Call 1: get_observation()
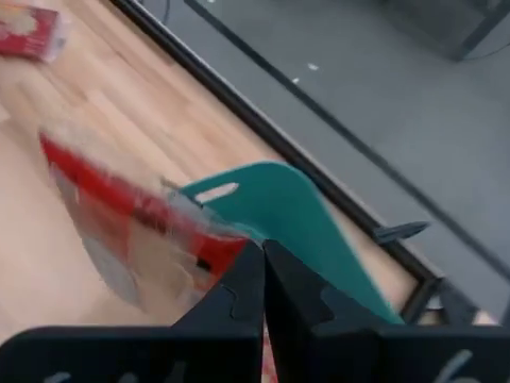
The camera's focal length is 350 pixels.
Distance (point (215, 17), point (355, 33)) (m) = 0.91
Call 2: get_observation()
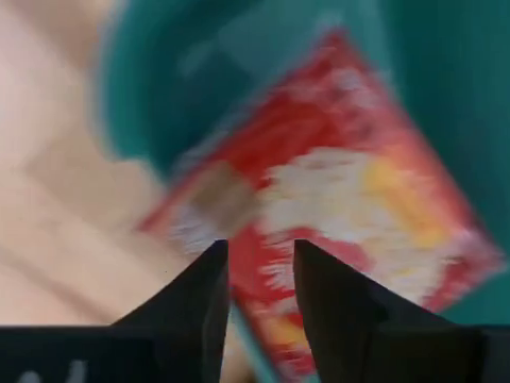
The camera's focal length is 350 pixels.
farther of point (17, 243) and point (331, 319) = point (17, 243)
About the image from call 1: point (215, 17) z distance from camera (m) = 1.95
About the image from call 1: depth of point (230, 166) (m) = 0.49
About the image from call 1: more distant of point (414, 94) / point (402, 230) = point (414, 94)
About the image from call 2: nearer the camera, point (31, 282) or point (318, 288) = point (318, 288)
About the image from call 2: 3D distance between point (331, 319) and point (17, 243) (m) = 0.20
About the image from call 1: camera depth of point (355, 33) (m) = 2.22
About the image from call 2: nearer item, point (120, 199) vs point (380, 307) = point (380, 307)
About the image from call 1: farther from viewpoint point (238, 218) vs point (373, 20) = point (373, 20)
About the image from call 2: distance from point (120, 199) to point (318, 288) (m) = 0.16
